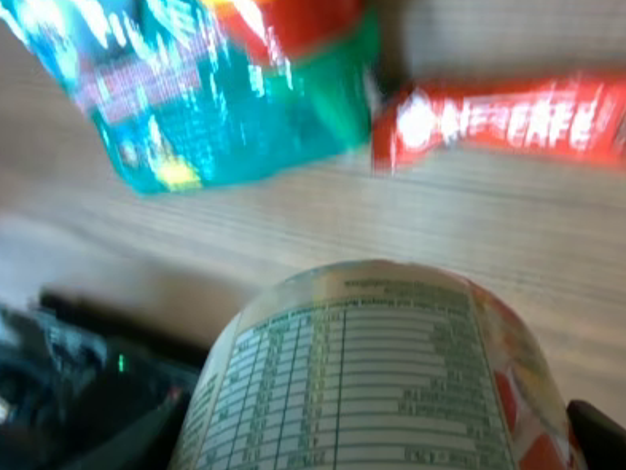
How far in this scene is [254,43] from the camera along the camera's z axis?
0.156 meters

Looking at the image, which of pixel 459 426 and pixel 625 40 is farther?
pixel 625 40

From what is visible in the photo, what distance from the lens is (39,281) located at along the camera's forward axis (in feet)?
1.675

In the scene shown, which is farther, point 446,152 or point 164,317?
point 164,317

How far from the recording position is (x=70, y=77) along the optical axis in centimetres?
24.3

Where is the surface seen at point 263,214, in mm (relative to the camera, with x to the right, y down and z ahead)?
(-25, -11, 277)

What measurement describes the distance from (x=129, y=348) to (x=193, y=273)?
13.5 centimetres

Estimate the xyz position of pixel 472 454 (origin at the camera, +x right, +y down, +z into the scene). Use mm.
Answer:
(19, 26, 59)

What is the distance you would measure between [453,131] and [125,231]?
10.31 inches

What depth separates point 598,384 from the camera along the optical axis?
0.765ft

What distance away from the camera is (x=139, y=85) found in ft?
0.729

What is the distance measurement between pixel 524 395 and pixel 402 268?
0.094 ft

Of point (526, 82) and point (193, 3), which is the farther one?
point (193, 3)

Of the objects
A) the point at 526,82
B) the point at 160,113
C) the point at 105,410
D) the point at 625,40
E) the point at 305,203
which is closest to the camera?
the point at 625,40

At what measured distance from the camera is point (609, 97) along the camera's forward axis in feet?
0.467

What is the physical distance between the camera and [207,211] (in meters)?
0.300

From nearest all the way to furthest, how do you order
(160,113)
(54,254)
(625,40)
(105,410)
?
(625,40)
(160,113)
(105,410)
(54,254)

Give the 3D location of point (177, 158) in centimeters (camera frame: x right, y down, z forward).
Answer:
(-5.9, -3.4, 24.1)

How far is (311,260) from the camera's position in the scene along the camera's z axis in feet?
0.926

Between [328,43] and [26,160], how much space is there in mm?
286

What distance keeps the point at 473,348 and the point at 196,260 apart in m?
0.286

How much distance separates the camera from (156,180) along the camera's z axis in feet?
0.865

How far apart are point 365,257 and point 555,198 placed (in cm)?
10.2
